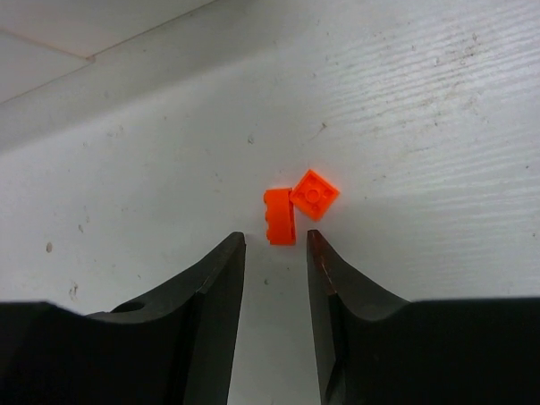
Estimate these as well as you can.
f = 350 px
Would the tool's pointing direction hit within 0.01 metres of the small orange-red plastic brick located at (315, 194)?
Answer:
No
